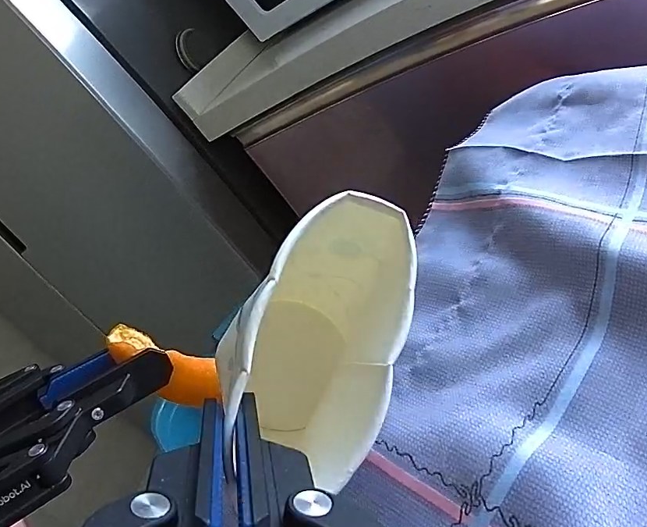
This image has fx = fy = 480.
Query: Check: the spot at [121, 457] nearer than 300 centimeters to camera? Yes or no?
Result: yes
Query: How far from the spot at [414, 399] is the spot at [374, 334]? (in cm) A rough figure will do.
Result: 7 centimeters
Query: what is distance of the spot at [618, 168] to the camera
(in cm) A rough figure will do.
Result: 22 centimeters
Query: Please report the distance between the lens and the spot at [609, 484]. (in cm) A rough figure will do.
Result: 13 centimeters
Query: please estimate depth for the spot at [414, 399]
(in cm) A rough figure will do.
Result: 20 centimeters
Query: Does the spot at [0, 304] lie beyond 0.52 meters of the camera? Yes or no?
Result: yes
